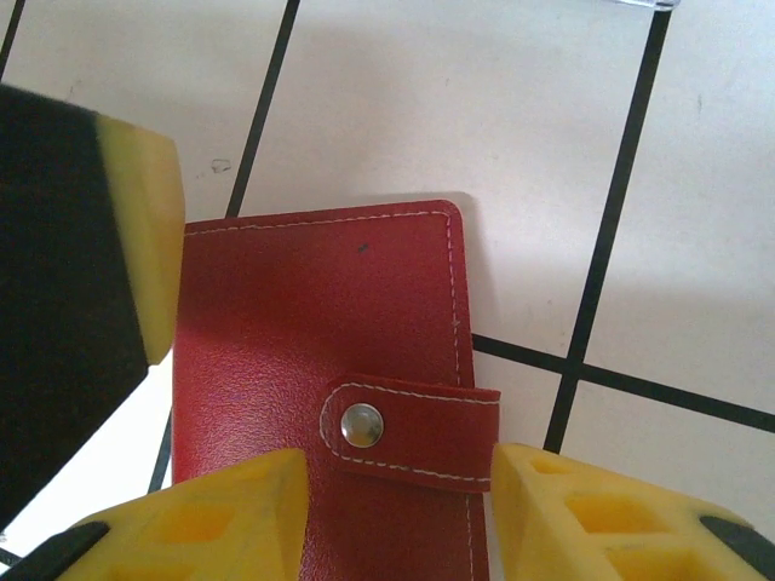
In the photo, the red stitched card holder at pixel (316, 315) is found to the left of the gripper.
